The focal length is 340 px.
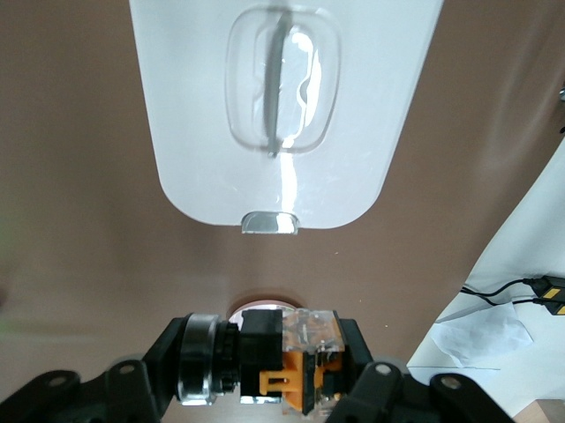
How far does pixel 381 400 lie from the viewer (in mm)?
94

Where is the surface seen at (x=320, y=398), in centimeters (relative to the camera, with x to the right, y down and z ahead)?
(1.3, 6.8, 12.6)

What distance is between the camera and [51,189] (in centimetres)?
51.7

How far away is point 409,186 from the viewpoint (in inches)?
21.55

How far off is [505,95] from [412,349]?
0.657 metres

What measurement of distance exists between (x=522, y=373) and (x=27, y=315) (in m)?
1.305

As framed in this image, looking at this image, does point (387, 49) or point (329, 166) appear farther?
point (329, 166)

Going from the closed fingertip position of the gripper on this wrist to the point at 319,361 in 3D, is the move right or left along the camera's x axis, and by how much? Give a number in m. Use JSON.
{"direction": "right", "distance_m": 0.023}

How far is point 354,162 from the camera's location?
344 millimetres

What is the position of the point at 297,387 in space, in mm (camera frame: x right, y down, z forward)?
(5, 63, 125)

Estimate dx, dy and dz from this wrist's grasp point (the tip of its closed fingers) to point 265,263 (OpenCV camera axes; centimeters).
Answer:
(-2.7, 2.9, 48.2)

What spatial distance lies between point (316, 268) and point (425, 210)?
0.738 ft

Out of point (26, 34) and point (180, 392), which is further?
point (26, 34)

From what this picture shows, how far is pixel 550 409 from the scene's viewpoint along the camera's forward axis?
1123mm

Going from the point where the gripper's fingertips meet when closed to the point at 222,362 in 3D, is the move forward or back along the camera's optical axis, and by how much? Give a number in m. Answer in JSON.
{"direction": "back", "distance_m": 0.037}

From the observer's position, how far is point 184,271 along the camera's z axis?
0.650 meters

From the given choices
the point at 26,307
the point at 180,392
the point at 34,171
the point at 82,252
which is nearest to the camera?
the point at 180,392

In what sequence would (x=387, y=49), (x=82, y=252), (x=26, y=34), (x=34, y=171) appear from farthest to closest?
1. (x=82, y=252)
2. (x=34, y=171)
3. (x=26, y=34)
4. (x=387, y=49)

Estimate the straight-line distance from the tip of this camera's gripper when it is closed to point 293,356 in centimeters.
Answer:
4.3

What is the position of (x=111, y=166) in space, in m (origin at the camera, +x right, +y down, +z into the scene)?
(-0.254, -0.071, 0.497)

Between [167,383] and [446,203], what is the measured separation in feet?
1.811

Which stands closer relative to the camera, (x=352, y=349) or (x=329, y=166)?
(x=352, y=349)

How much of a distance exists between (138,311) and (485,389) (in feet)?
3.490

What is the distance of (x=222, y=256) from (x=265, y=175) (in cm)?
32.0

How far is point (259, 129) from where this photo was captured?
0.319 meters

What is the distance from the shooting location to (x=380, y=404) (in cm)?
9.1

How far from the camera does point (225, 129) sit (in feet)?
1.030
